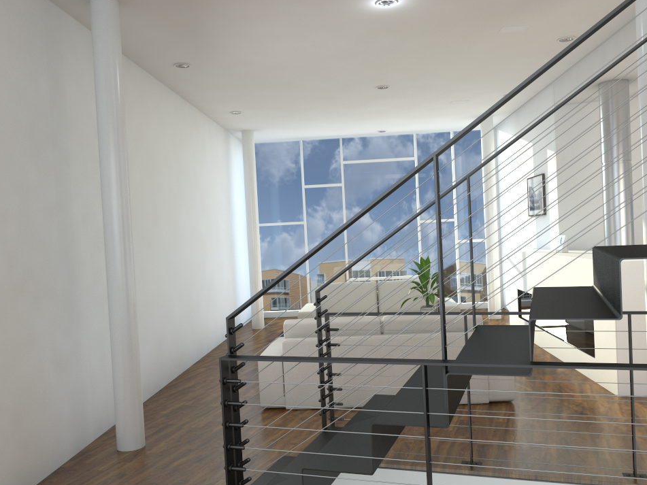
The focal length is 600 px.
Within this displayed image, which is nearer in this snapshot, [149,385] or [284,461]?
[284,461]

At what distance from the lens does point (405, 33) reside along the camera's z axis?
4004 millimetres

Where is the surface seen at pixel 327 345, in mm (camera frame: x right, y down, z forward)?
(21, 516, 3001)

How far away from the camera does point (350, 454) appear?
209 centimetres

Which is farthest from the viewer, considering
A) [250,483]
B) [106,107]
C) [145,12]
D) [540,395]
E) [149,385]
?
[149,385]

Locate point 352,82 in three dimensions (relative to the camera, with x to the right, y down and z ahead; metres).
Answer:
(0.25, -1.38, 5.24)

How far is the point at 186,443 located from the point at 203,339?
252 centimetres

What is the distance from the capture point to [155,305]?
4531mm

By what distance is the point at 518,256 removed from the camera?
5.97 metres

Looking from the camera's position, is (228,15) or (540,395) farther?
(540,395)

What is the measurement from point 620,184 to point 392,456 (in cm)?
306

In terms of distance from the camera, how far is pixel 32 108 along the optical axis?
298 centimetres

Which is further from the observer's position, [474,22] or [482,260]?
[482,260]

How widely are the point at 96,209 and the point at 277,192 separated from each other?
477 cm

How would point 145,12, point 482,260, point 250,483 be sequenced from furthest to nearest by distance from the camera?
point 482,260
point 145,12
point 250,483

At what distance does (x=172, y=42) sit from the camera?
13.0 feet

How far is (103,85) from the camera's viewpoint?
3.19 meters

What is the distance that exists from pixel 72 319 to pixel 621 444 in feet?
9.49

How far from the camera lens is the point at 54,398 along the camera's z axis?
3027mm

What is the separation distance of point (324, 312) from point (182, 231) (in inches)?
108

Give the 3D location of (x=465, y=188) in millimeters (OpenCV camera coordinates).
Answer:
(1926, -727, 8158)

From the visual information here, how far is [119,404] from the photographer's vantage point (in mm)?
3219

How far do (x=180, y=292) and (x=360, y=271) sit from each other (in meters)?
3.56
